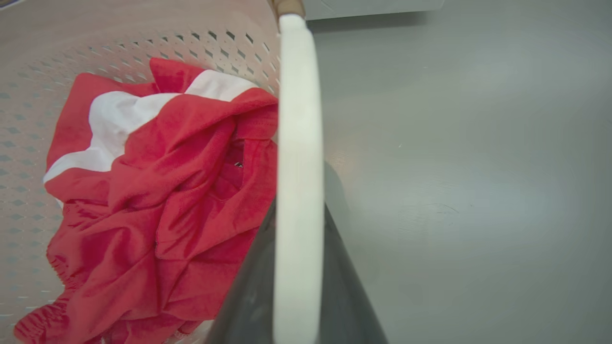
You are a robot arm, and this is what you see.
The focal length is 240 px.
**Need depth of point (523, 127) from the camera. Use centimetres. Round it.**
25 cm

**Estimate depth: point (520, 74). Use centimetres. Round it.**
25 cm

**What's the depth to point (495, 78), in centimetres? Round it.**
26 cm

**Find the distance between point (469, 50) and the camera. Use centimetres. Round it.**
27 cm

